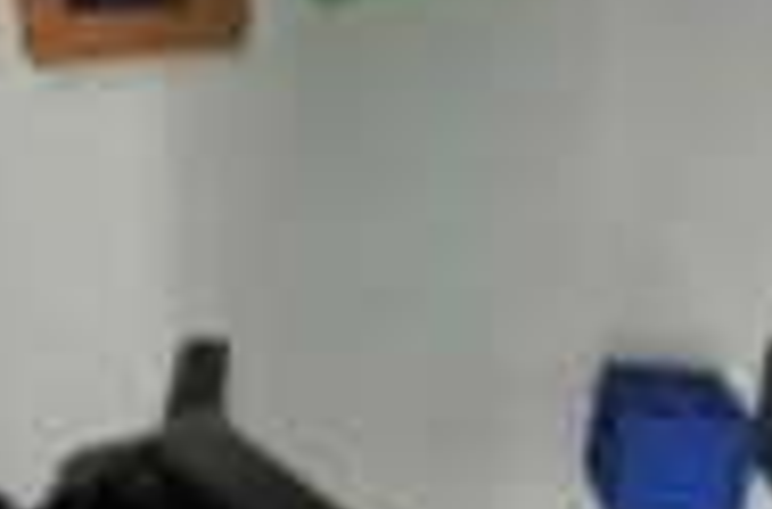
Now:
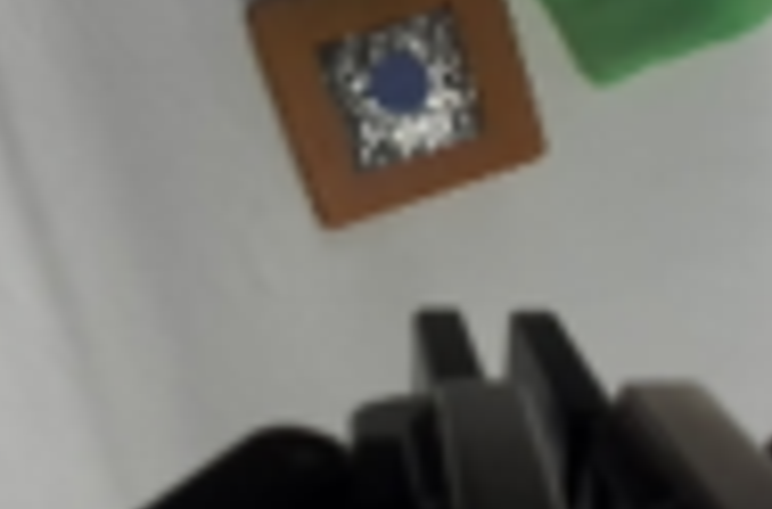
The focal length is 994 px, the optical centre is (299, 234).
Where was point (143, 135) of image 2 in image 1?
out of view
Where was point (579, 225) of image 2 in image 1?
[286, 132]
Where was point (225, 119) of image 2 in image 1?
out of view
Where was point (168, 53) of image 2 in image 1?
out of view
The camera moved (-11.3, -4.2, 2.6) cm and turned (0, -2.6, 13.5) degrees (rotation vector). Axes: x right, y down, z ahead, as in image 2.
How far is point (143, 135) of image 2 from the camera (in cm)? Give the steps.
Match in image 1: out of view, so can't triangulate
Depth ≈ 40.2 cm
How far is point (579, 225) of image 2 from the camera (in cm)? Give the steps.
Match in image 1: (286, 132)
Lens distortion: small
Corrected for the turn = (286, 132) rotated by (0, 2.6, -13.5) degrees = (307, 133)
Parallax in x = 307 - 579 = -272 px
Pixels from centre = 307 - 299 = 8 px
Depth = (focal length × move right - pixels from centre × move ahead) / parallax = (994 × (-11.3) - 8 × 2.6) / (-272) = (-11232.2 - 20.8) / (-272) = -11253 / (-272) = 41.4 cm
